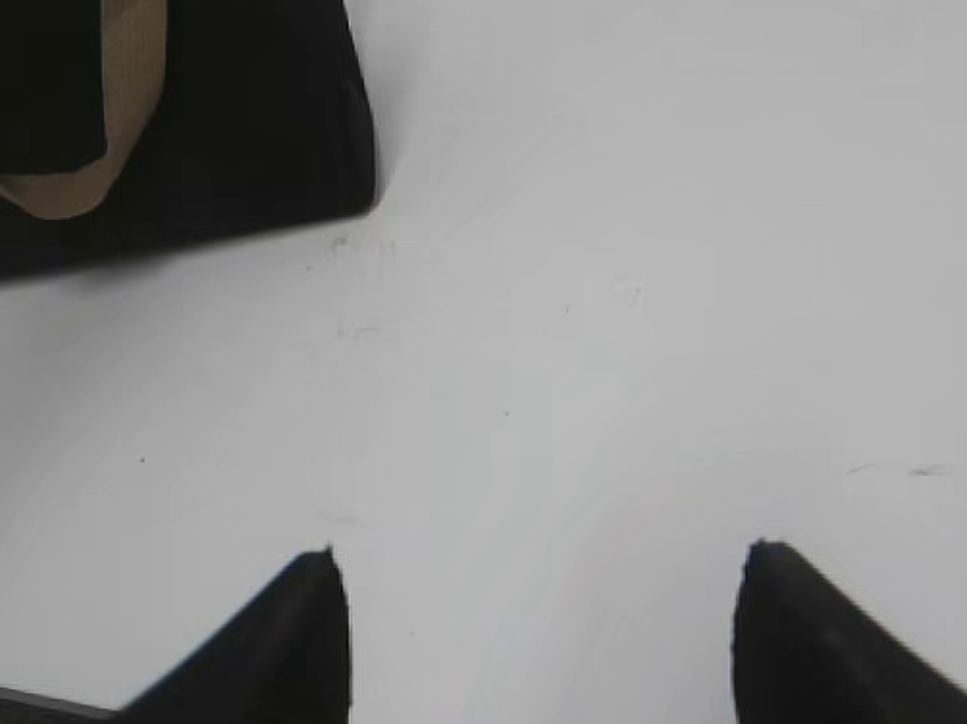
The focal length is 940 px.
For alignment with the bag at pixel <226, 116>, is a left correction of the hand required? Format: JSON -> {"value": true}
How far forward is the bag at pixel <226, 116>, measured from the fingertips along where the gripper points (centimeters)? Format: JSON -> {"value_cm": 34.4}
